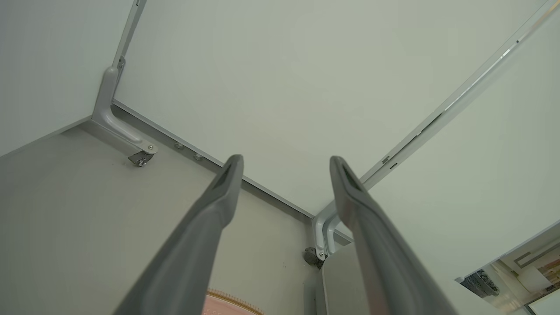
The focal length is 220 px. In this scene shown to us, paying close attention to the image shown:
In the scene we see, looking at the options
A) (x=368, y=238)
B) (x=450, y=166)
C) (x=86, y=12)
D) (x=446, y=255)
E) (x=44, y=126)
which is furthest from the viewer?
(x=446, y=255)

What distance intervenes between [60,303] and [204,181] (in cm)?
50.7

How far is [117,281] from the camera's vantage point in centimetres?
45.6

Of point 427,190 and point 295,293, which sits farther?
point 427,190

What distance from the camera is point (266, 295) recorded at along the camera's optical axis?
645 mm

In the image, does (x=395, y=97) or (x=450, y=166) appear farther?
(x=450, y=166)

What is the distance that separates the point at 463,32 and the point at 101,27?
96.5cm

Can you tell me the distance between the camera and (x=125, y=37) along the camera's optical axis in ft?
1.79

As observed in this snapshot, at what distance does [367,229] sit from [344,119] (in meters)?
0.73

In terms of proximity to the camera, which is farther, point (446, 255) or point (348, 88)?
point (446, 255)

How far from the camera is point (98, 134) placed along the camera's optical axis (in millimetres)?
681

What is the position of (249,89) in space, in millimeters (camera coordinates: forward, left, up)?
(711, 101, 204)

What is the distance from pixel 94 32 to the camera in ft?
1.45

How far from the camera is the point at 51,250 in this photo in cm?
42.1

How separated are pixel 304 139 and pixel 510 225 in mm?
1149

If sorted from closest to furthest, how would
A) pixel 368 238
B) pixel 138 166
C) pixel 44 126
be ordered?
pixel 368 238
pixel 44 126
pixel 138 166

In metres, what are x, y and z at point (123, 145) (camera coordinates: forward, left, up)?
(0.717, 0.537, 0.018)

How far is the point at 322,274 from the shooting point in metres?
0.70

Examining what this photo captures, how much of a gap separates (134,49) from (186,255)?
807 mm

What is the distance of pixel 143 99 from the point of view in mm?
731

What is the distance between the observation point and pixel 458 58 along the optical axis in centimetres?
65.4

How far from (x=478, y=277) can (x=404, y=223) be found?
27.56 inches

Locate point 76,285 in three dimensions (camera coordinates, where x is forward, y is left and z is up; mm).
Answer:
(408, 418, -279)
